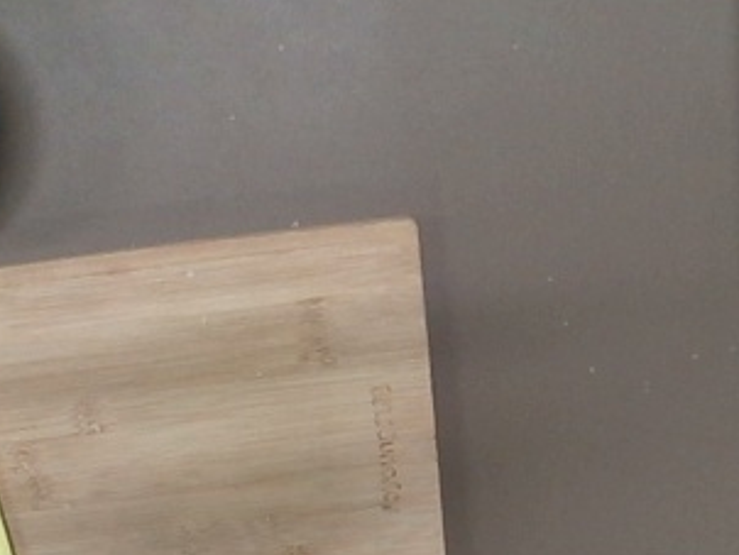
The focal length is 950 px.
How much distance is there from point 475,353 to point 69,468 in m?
0.221

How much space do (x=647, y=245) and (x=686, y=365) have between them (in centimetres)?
6.8

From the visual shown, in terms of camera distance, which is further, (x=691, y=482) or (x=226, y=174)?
(x=691, y=482)

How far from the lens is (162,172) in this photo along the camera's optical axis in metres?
0.473

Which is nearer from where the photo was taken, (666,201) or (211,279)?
(211,279)

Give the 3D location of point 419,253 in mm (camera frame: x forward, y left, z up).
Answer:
(496, -24, 12)

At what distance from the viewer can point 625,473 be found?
0.525 m

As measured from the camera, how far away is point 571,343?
0.513 meters

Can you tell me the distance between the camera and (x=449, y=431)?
509mm

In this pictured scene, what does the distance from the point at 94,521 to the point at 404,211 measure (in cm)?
22.8

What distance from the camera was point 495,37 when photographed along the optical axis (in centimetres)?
49.0

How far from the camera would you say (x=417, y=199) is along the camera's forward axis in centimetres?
49.3

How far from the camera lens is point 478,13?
1.598 ft

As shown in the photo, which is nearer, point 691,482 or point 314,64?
point 314,64

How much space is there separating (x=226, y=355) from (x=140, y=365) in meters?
0.044

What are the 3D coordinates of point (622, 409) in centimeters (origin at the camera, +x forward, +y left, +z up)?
(52.1, -13.3, -7.1)

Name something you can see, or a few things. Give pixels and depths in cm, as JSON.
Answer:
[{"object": "cutting board", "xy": [162, 463], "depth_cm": 47.9}]

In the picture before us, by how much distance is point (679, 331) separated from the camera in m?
0.520
